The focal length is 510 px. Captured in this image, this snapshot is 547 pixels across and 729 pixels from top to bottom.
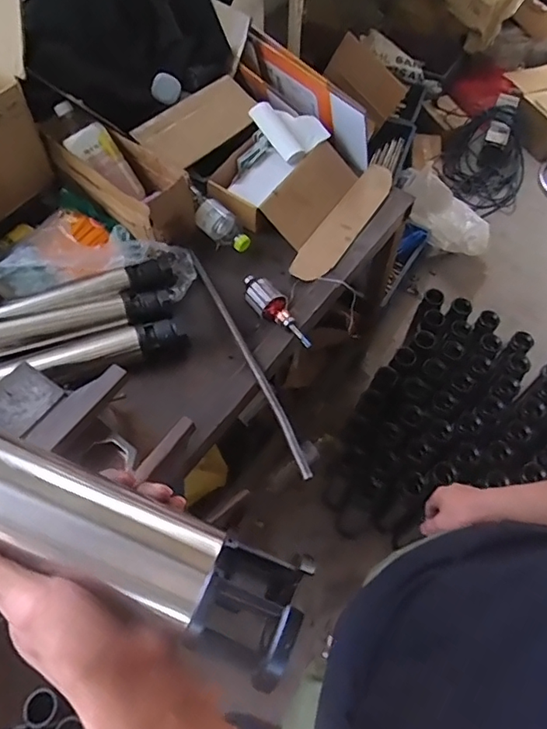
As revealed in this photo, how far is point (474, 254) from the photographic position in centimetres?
186.0

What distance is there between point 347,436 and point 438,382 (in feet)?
0.97

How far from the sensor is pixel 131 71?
0.97 m

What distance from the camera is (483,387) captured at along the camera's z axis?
4.286 ft

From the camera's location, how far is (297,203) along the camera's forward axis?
1.01 m

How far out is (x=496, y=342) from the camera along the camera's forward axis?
54.66 inches

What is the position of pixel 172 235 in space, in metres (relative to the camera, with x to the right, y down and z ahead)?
(-0.189, -0.244, 0.953)

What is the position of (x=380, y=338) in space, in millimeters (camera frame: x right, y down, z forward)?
(367, -92, 1742)

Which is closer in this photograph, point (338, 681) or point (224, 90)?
point (338, 681)

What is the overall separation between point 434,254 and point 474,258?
153 mm

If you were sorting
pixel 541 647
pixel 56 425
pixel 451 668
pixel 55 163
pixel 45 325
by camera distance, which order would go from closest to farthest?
pixel 541 647
pixel 451 668
pixel 56 425
pixel 45 325
pixel 55 163

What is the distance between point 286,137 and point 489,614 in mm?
952

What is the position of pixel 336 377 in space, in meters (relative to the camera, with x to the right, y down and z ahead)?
(0.196, 0.036, 1.583)

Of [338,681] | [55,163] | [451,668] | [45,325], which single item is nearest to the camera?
[451,668]

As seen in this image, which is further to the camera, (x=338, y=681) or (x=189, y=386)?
(x=189, y=386)

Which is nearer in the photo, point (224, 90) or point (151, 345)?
point (151, 345)

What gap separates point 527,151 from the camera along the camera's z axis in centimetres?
231.5

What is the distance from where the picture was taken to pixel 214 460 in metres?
1.41

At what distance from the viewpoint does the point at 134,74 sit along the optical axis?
3.207 ft

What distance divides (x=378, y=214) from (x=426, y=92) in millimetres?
1622

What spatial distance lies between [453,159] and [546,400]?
4.795 ft

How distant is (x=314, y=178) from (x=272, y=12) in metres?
1.31

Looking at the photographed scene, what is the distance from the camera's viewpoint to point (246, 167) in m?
1.03
